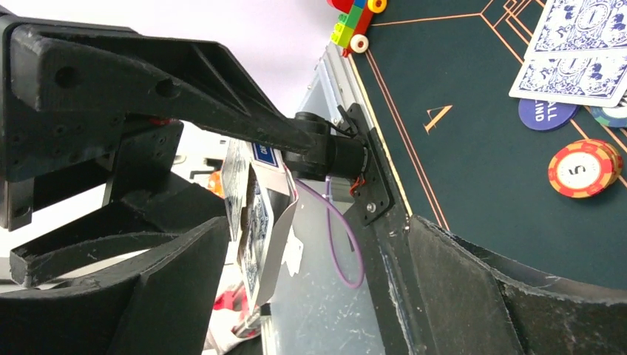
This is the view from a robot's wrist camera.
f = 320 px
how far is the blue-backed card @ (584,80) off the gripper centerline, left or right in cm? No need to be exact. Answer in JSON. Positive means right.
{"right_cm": 20}
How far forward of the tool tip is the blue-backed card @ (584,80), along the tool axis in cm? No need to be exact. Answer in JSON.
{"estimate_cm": 14}
